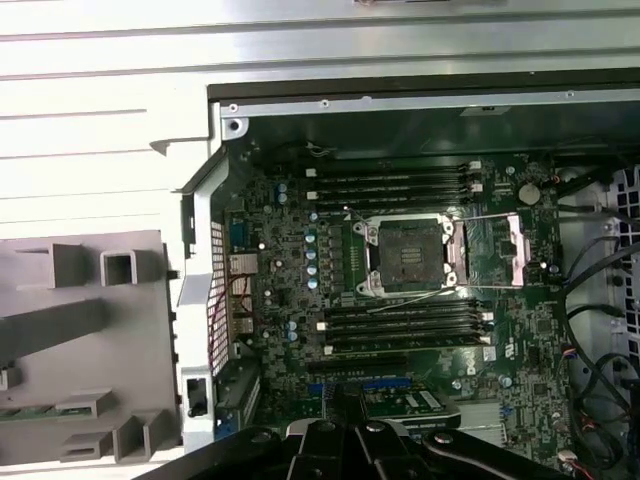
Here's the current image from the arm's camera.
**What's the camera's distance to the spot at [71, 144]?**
38.0 cm from the camera.

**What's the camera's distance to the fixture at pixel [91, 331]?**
35.7 cm from the camera.

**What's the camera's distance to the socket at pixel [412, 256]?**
36.3 cm from the camera.

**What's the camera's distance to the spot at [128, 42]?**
38.4 cm from the camera.

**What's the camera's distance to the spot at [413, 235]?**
36.3 cm from the camera.

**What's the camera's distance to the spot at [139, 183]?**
38.1 cm from the camera.

